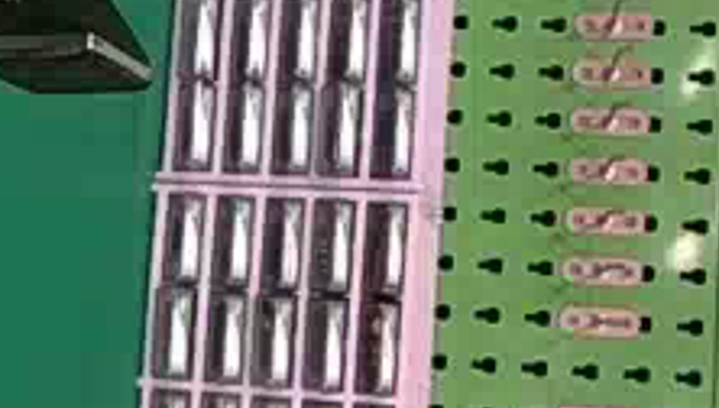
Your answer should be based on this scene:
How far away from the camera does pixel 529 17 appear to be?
72.0 cm

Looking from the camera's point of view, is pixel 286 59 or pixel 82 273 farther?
pixel 286 59

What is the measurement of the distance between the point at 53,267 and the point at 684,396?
1.799 ft

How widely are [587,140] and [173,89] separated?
15.19 inches

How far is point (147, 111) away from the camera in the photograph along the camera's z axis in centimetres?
60.4

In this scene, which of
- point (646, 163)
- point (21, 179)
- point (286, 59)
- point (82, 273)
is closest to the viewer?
point (21, 179)

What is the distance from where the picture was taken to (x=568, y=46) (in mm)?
707

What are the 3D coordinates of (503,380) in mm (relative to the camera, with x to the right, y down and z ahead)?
(142, 174, 666)

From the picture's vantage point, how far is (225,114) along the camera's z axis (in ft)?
1.989

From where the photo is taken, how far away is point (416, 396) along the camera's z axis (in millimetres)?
604

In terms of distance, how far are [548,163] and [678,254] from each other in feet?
0.512

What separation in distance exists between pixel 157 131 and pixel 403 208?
21.7cm

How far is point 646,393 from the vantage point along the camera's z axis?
63.2 centimetres

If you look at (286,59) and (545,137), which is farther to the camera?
(545,137)

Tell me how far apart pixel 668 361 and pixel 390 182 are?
0.326 meters

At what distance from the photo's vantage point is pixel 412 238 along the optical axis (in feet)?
1.873

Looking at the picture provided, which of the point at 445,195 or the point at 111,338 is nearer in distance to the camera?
the point at 111,338

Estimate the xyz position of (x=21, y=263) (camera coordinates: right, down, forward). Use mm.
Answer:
(-211, 39, 473)

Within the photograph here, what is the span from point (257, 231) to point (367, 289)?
0.331ft

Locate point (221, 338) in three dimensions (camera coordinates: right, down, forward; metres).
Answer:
(-0.109, 0.109, 0.576)

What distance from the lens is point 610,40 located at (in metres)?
0.697

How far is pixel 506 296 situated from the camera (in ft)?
2.229

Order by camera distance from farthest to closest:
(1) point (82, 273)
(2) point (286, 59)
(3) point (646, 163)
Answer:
(3) point (646, 163)
(2) point (286, 59)
(1) point (82, 273)
